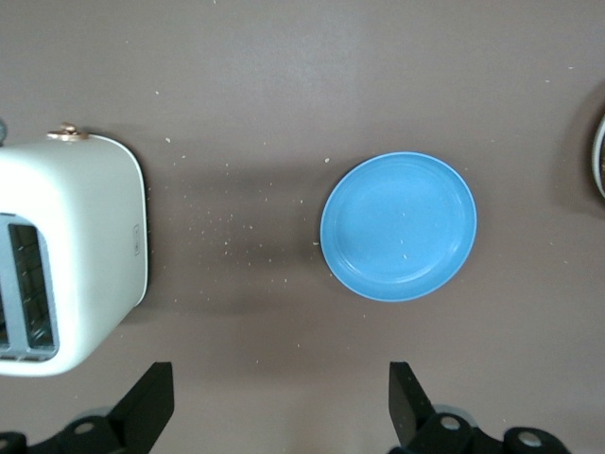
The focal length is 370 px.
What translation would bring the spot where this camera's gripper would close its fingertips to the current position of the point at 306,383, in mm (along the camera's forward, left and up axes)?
(400, -12, -173)

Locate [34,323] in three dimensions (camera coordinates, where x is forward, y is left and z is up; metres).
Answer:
(0.358, 0.267, -0.091)

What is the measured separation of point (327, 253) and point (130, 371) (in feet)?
1.167

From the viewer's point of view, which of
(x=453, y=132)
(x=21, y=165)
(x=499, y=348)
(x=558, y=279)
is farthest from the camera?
(x=499, y=348)

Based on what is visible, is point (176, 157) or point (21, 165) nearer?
point (21, 165)

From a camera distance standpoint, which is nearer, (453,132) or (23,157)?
(23,157)

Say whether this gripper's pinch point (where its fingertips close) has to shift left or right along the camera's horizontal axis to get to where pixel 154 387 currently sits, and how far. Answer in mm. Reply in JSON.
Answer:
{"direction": "left", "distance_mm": 45}

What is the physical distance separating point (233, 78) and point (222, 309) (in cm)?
30.7

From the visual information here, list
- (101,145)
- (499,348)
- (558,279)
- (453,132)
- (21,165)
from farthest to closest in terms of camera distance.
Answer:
(499,348) → (558,279) → (453,132) → (101,145) → (21,165)

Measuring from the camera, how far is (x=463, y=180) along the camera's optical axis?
0.468 meters

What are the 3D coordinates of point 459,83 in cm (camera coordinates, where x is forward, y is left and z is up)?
(43.2, -18.3, 17.5)

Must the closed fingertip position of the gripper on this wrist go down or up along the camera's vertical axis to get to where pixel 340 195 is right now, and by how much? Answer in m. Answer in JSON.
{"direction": "up", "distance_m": 0.107}

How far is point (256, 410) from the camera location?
0.578 m

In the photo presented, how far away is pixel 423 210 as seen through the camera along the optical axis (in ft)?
1.551

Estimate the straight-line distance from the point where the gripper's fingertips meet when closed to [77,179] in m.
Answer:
0.281

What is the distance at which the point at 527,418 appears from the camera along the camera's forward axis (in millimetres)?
592

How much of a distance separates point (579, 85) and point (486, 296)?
0.290 meters

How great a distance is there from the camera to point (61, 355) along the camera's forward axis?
350mm

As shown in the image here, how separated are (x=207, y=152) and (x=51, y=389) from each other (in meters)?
0.450

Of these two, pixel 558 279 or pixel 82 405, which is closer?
pixel 558 279

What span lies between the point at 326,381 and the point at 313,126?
0.379m

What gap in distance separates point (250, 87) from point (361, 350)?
39.5cm

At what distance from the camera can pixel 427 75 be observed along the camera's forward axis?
429 mm

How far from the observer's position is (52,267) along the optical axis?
32.2cm

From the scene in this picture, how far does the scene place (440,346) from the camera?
54.6cm

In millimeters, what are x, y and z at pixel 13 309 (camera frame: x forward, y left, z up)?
(341, 274, -74)

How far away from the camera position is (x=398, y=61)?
1.391ft
